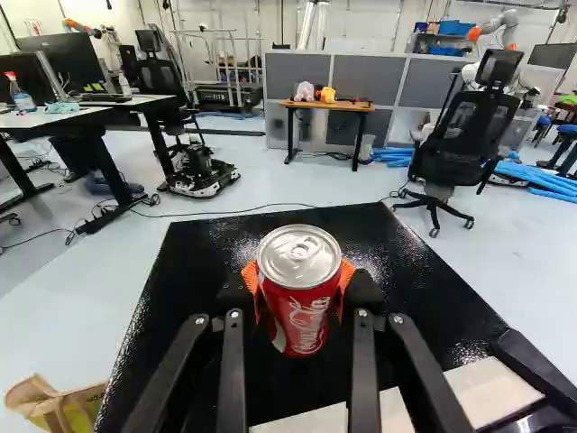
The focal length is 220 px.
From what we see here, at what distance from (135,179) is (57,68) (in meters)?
1.119

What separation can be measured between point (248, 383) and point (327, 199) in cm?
197.0

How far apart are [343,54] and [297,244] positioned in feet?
10.220

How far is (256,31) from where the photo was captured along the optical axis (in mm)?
5554

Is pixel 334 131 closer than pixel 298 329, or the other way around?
pixel 298 329

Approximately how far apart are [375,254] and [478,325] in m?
0.158

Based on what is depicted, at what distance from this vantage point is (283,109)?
2926 mm

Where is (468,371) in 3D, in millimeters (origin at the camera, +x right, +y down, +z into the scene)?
(184, 156, 226)

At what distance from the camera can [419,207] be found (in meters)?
2.018

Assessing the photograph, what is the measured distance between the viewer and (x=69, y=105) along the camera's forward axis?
1.349 m

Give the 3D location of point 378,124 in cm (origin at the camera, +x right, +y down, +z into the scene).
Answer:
(107.5, -133.3, 283.6)

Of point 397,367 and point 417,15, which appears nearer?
point 397,367

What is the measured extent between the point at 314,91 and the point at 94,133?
7.326ft

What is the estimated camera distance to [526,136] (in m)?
2.662

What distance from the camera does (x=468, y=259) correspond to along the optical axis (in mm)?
1504

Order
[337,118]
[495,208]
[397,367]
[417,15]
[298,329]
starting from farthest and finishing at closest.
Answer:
[417,15] > [337,118] > [495,208] > [298,329] > [397,367]

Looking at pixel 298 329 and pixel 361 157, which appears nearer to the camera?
pixel 298 329

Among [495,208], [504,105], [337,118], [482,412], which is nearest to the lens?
[482,412]

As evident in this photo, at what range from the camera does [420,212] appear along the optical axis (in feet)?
6.418

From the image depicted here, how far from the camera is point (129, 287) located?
123.4cm

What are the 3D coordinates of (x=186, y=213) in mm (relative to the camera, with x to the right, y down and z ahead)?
(-947, -107, 1842)

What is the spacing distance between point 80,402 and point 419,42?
3.782 m

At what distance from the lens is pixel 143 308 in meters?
0.286
